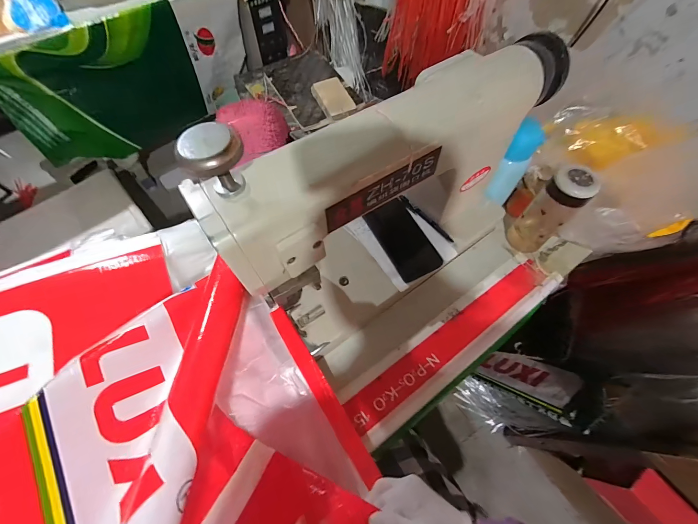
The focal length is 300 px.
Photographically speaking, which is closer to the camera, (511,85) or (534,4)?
(511,85)

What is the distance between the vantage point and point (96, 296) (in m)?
0.51

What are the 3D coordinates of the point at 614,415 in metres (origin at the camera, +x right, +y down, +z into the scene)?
(0.536, 0.309, 0.601)

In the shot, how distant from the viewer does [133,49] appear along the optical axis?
111.4cm

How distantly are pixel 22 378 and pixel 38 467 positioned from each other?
0.24 meters

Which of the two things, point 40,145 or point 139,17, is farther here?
point 40,145

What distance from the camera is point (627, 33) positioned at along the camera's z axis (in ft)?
2.11

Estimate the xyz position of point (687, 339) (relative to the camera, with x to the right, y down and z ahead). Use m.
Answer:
(0.605, 0.139, 0.532)

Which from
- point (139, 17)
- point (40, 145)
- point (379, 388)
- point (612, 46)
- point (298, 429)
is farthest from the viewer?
point (40, 145)

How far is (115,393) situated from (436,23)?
3.385 feet

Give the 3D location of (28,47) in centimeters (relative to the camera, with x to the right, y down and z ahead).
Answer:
(-97.3, -65.0, 90.5)

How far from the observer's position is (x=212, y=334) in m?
0.34

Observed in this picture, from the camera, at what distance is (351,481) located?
0.39m

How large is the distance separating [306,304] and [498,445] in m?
0.93

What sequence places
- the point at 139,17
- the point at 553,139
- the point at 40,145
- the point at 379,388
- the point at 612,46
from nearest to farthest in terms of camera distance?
the point at 379,388 → the point at 553,139 → the point at 612,46 → the point at 139,17 → the point at 40,145

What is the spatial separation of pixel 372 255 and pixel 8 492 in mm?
472

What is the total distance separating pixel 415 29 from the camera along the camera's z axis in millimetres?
826

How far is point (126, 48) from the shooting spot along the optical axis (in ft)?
3.59

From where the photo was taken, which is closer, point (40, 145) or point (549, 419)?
point (549, 419)

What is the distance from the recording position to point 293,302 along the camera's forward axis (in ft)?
1.59

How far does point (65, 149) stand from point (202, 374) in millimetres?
1505

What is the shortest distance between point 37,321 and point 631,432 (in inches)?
41.09

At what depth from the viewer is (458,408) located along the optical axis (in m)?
1.03
